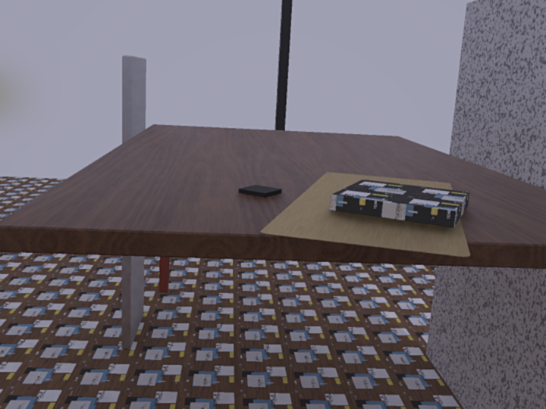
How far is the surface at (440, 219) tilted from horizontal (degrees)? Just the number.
90

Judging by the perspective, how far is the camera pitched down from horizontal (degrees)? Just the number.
12

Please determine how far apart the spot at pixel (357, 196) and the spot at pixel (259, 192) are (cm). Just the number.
15.0

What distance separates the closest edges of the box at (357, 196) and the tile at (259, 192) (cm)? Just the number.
9.9

